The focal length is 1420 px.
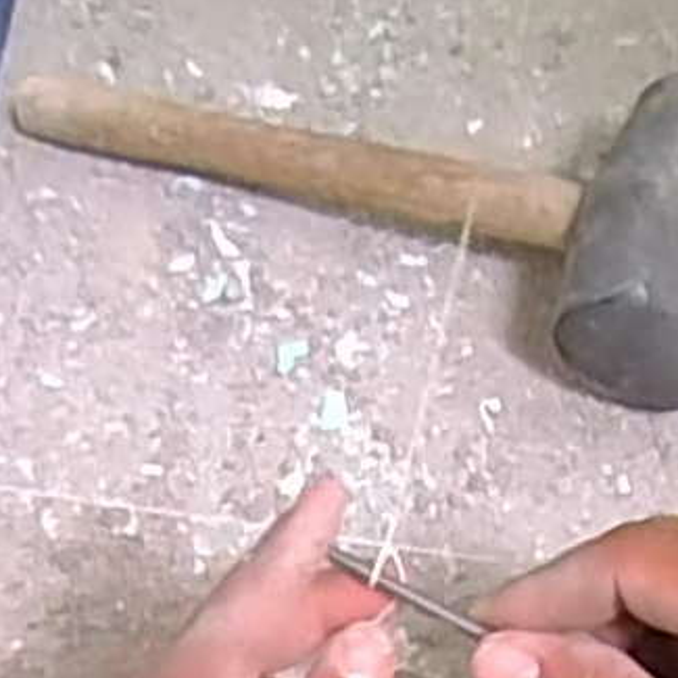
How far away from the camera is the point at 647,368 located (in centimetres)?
47.5

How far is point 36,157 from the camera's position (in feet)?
1.929

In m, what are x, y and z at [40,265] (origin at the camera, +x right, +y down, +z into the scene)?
(-0.115, -0.028, 0.559)

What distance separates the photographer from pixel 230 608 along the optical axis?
310mm

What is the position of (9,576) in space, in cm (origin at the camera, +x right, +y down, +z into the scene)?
(-11.4, 8.2, 48.8)

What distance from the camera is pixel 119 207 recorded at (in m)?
0.571

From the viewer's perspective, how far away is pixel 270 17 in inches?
24.70

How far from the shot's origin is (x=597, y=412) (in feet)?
1.687

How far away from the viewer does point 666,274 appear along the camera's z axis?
18.10 inches

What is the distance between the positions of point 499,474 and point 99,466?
144 millimetres

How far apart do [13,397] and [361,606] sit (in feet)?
0.739

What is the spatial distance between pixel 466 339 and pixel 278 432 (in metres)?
0.080

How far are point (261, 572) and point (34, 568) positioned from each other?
19.5 cm

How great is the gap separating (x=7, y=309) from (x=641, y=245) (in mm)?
241

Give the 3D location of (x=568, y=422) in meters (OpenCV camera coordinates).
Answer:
(0.083, 0.030, 0.512)

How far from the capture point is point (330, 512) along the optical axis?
32.8 centimetres

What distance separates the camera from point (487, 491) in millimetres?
497

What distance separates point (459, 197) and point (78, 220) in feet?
0.504
